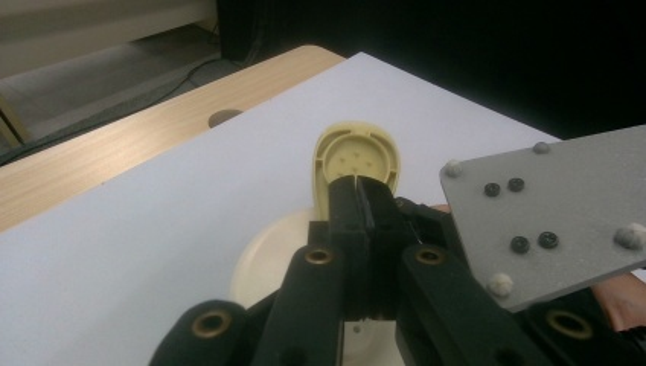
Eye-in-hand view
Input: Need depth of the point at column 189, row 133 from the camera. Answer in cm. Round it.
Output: Looks like 37 cm.
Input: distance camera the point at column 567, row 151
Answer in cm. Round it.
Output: The point at column 567, row 151 sits about 10 cm away.
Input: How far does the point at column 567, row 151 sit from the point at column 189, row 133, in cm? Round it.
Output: Approximately 36 cm.
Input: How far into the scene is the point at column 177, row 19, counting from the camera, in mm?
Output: Around 1484 mm.
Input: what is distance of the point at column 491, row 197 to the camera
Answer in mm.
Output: It's about 101 mm away.
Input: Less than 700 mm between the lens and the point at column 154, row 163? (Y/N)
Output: Y
